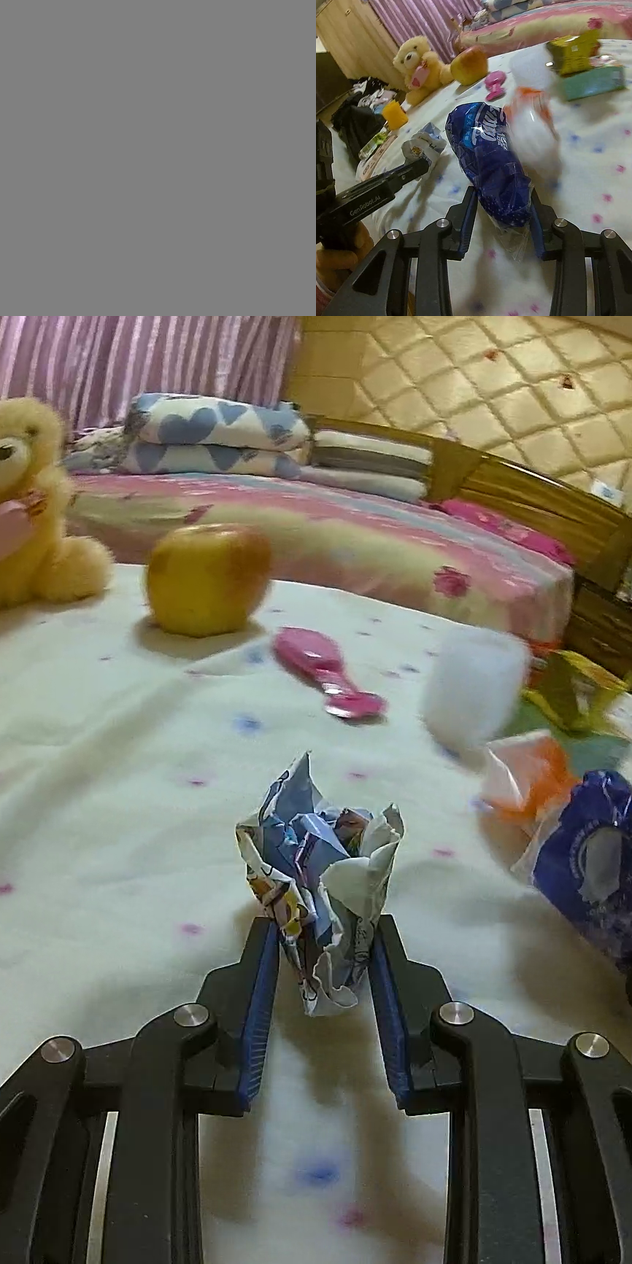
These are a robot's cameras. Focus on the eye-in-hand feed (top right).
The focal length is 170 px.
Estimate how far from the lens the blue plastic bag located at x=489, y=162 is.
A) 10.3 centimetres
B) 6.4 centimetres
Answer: A)
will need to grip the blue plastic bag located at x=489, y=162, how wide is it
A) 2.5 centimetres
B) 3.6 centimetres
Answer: B)
